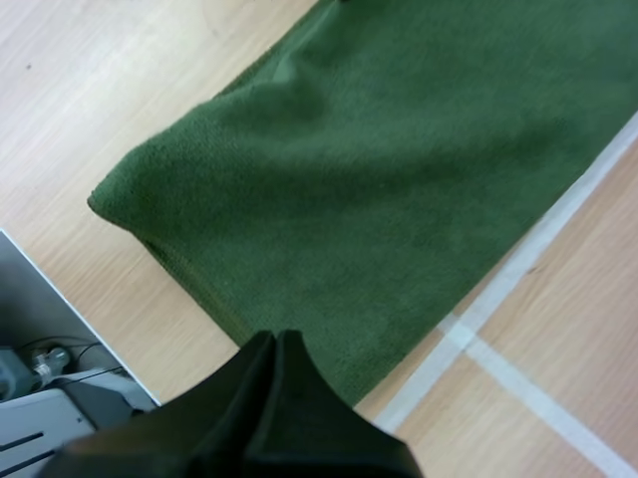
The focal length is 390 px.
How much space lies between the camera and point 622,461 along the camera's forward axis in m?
0.196

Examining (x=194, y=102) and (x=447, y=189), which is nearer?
(x=447, y=189)

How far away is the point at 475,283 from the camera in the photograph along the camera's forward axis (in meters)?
0.212

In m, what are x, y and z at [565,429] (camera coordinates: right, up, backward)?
(0.127, -0.098, -0.200)

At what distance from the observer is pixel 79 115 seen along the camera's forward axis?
0.857ft

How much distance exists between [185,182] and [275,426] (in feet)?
0.573

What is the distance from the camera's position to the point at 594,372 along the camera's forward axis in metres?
0.204

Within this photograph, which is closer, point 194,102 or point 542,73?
point 542,73

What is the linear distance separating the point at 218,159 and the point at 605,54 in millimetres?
227

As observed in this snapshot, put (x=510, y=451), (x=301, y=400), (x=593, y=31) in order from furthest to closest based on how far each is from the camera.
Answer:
(x=593, y=31), (x=510, y=451), (x=301, y=400)

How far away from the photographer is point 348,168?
0.219 meters

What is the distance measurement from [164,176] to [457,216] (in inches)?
6.38

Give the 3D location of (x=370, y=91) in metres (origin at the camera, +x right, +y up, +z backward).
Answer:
(0.028, 0.092, -0.234)

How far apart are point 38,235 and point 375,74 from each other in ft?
0.783

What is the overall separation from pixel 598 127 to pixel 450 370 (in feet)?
0.523

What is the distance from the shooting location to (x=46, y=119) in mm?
263

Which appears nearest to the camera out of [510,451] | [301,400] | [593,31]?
[301,400]

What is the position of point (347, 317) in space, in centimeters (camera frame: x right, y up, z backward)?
(1.4, -4.3, -21.9)

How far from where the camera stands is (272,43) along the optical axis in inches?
10.12

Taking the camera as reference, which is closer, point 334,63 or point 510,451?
point 510,451

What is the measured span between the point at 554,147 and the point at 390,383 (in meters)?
0.161

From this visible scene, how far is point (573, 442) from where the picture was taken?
0.199m

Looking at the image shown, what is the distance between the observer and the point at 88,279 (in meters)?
0.240
